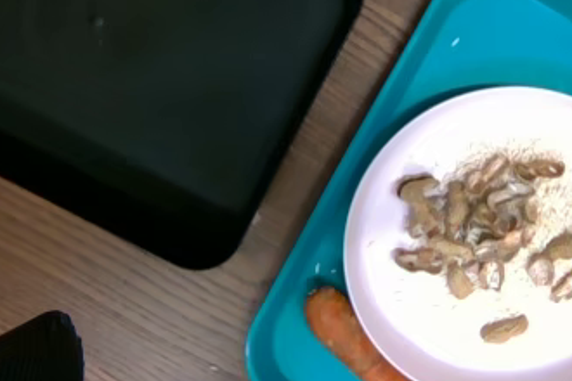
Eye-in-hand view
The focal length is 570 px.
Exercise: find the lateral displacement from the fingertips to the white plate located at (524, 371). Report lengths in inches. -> 4.1 in to the right
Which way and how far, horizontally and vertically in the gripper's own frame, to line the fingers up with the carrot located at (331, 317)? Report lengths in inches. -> 0.4 in to the left; 6.0 in down
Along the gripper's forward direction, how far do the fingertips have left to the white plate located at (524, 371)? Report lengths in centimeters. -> ~17.2 cm
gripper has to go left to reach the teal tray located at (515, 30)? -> no
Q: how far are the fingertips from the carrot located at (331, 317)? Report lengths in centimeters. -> ~22.7 cm
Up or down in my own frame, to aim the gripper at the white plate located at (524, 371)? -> down
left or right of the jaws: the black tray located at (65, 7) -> left
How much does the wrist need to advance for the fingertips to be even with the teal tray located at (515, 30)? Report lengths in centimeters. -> ~24.7 cm
